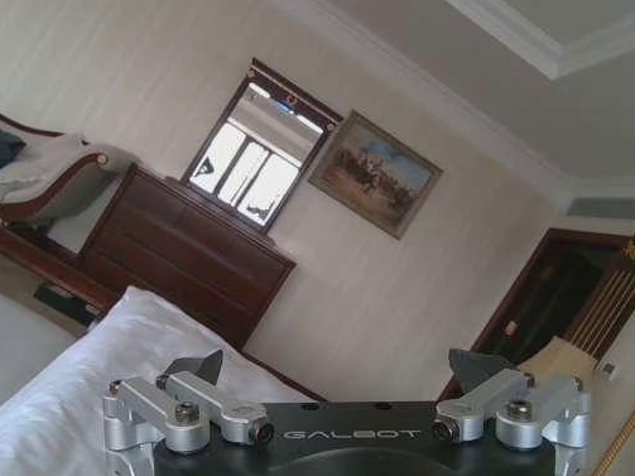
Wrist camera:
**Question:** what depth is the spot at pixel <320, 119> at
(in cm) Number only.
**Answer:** 348

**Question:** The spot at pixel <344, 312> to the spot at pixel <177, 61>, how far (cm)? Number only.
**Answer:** 211

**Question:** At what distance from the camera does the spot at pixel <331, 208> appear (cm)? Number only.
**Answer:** 359

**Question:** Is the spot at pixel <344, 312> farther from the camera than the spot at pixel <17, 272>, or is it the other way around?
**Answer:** spot at pixel <344, 312>

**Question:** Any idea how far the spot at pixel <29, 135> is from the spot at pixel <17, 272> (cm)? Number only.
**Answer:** 92

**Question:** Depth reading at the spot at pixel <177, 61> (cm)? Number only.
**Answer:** 336

